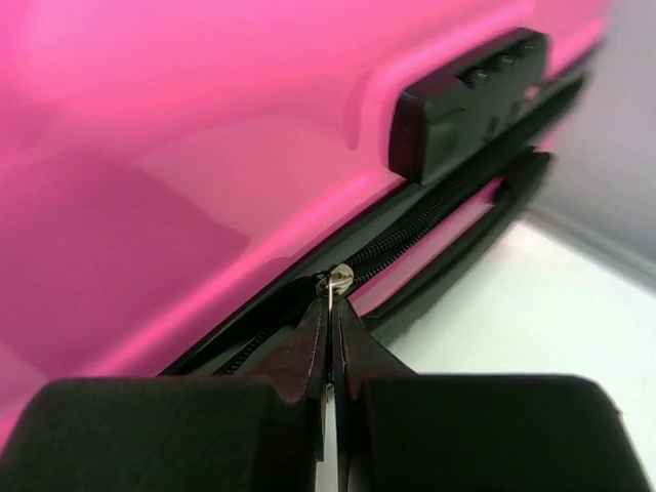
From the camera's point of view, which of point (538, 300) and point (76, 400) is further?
point (538, 300)

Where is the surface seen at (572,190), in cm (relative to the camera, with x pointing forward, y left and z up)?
(36.2, -21.5, 5.5)

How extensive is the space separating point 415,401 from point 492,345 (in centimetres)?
24.4

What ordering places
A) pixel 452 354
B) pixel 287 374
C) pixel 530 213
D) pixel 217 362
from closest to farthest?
pixel 287 374, pixel 217 362, pixel 452 354, pixel 530 213

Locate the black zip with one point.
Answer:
(410,231)

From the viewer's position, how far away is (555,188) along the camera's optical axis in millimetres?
374

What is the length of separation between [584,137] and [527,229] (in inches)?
3.65

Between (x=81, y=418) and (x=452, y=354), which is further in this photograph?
(x=452, y=354)

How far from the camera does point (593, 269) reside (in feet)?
0.976

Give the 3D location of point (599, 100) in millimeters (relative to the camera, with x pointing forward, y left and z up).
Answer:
(314, -208, 118)

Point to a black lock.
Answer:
[466,97]

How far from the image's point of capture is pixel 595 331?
25.9cm

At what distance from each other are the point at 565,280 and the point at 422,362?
0.423 ft

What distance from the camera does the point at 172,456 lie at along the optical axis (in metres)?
0.030

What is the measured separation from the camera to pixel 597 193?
34.7 cm

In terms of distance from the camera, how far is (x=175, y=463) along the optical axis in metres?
0.030

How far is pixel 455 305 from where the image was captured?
0.277 metres

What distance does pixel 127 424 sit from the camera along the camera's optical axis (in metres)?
0.032

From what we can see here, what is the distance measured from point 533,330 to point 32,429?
0.915ft
